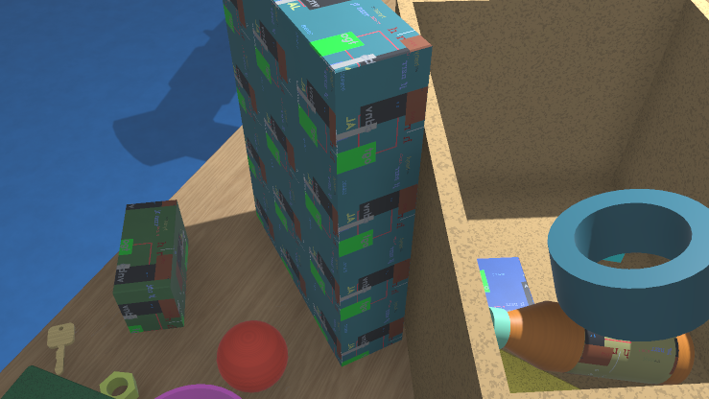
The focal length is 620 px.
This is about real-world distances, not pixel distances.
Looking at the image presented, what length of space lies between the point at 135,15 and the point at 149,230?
6.599ft

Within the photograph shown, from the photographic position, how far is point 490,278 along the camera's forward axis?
542mm

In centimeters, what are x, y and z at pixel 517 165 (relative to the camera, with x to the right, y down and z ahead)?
(17.3, -3.6, 65.8)

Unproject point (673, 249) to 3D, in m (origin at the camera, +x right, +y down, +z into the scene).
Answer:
(0.238, 0.038, 0.462)

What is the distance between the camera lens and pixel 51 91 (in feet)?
6.51

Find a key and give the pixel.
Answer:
(60,342)

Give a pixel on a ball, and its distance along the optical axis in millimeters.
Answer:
(251,356), 472 millimeters

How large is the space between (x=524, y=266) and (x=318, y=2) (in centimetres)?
34.5

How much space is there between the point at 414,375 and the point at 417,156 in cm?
19.6

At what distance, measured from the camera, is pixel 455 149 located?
63.7 cm

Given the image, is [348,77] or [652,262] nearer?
[348,77]

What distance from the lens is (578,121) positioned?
24.43 inches

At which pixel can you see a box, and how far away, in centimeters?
[332,141], 35.7 centimeters

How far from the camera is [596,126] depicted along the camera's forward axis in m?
0.63

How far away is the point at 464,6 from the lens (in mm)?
527

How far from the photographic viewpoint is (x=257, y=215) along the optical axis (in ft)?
2.12

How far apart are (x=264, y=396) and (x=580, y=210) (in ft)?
0.96

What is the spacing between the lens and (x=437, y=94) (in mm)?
588
